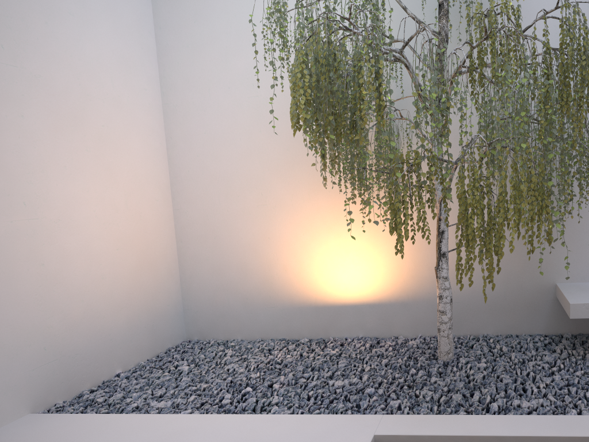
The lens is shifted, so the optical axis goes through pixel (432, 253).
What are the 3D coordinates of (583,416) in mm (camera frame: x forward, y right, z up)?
(2426, 782, -815)

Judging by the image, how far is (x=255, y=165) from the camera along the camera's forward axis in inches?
158

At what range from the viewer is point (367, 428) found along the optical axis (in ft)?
7.95

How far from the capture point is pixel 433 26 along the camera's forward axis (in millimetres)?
3694

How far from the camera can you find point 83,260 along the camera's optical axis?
10.6 ft

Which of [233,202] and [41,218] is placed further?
[233,202]

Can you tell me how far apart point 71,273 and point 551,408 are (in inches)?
123

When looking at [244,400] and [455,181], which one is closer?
[244,400]

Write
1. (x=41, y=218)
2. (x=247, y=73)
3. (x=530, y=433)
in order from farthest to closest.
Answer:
(x=247, y=73)
(x=41, y=218)
(x=530, y=433)

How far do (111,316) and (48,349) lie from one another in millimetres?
512

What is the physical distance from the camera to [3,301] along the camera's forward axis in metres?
2.69

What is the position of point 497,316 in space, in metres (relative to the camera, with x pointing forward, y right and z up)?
(3.93, 0.56, -0.51)

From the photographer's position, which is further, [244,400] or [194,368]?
[194,368]

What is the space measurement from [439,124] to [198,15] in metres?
2.76

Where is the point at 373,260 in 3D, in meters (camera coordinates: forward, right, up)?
(3.99, -0.47, -0.06)

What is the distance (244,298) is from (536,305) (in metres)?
2.47

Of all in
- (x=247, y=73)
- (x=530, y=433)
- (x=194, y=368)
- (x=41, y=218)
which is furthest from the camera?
(x=247, y=73)

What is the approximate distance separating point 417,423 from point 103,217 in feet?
8.81

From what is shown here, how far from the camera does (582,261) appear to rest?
12.4 ft

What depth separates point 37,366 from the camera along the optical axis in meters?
2.89

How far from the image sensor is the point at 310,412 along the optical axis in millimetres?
2708

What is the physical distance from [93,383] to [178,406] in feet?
2.85

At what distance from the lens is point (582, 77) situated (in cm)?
249
